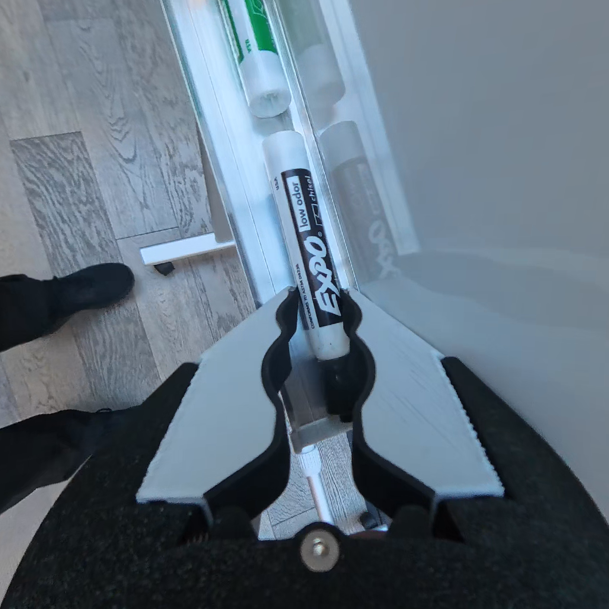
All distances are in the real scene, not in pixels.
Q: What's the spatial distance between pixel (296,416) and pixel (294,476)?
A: Roughly 98 cm in a straight line.
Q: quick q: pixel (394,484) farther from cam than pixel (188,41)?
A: Nope.
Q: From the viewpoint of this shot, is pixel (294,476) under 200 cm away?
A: Yep.
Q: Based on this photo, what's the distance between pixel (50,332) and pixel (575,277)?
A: The distance is about 101 cm.
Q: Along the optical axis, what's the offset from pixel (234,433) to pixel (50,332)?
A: It's 77 cm farther away.
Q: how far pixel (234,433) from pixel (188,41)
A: About 16 cm, straight-line.
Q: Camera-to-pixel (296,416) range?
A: About 15 cm.
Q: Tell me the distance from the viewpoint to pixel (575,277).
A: I'd say 6 cm.
